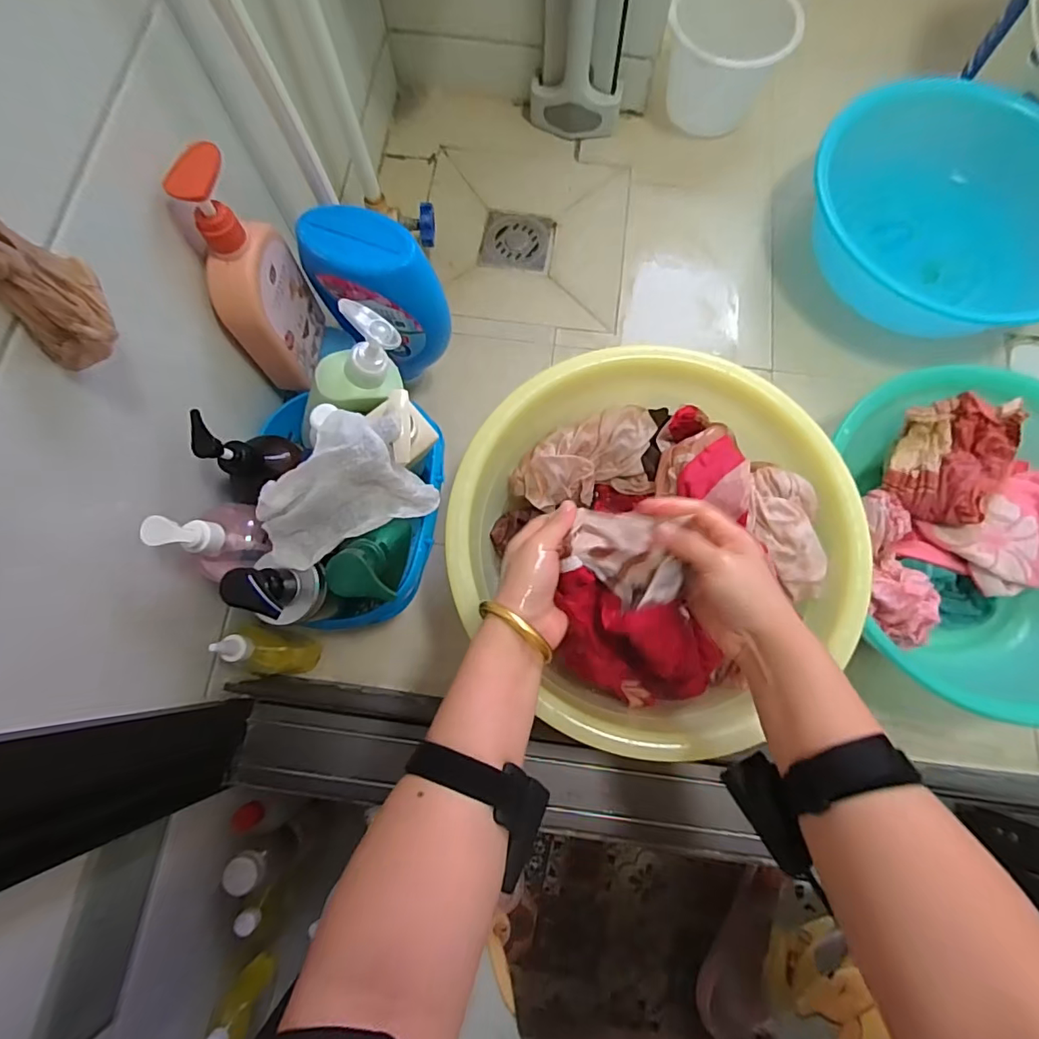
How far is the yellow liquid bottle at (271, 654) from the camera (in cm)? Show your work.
Edges: (210, 645), (320, 658)
Physical size ~ 11.6 cm
Size in pixels = sqrt((320 - 210)**2 + (658 - 645)**2) = 111 px
Focal length ~ 520 px
Distance from the camera = focal length * physical size / size in pixels = 520 * 11.6 / 111 = 54.3 cm
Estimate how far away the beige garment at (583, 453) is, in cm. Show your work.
Edges: (510, 477), (648, 447)
Physical size ~ 15.4 cm
Size in pixels = sqrt((648 - 510)**2 + (477 - 447)**2) = 141 px
Distance from the camera = focal length * physical size / size in pixels = 520 * 15.4 / 141 = 56.8 cm
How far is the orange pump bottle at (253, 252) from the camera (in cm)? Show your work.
Edges: (185, 151), (309, 389)
Physical size ~ 24.9 cm
Size in pixels = sqrt((309 - 185)**2 + (389 - 151)**2) = 268 px
Distance from the camera = focal length * physical size / size in pixels = 520 * 24.9 / 268 = 48.3 cm
